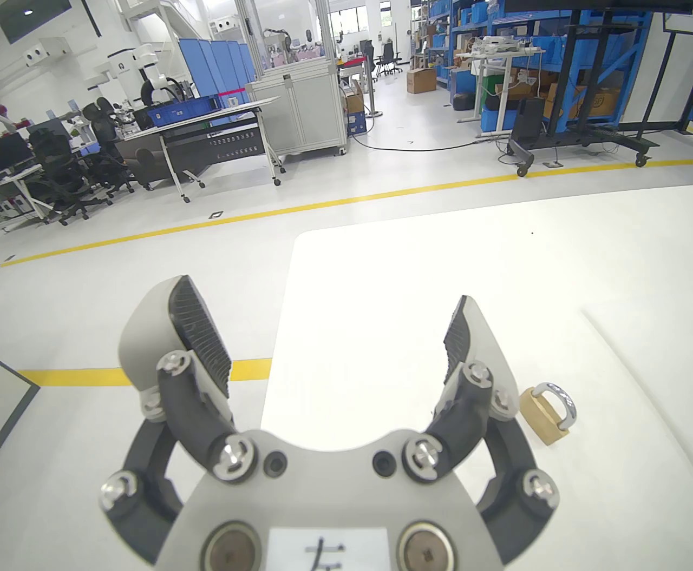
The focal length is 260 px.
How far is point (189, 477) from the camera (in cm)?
82.4
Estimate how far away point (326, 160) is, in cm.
284.4
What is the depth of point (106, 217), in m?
2.895
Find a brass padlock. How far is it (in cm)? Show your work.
Location: (543, 415)
Endpoints: (531, 387), (567, 434)
Span in pixels = √((567 - 531)² + (434 - 387)²) = 59 px
Physical span ≈ 4.6 cm
Distance = focal length · physical span / span in pixels = 260 · 4.6 / 59 = 20.3 cm
